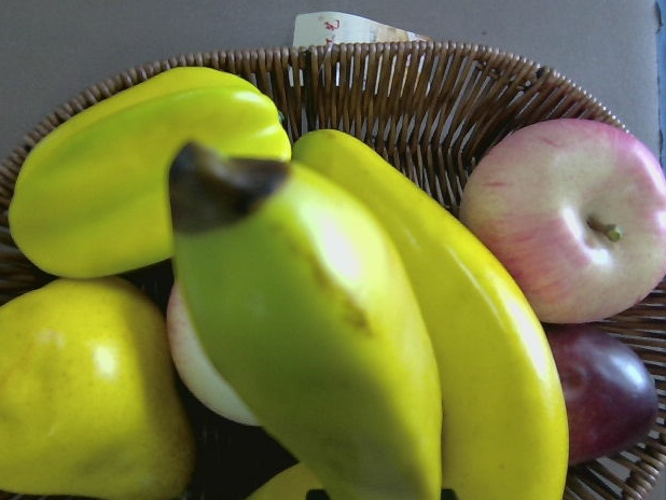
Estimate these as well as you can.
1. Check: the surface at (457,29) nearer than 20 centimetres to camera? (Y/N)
N
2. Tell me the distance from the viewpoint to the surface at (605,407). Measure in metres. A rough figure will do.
0.19
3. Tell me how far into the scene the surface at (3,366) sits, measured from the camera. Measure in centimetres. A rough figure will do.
15
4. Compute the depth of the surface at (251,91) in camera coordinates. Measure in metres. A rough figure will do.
0.17
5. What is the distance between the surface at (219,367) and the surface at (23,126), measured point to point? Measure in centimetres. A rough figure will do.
18
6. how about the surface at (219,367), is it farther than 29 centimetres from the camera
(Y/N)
N
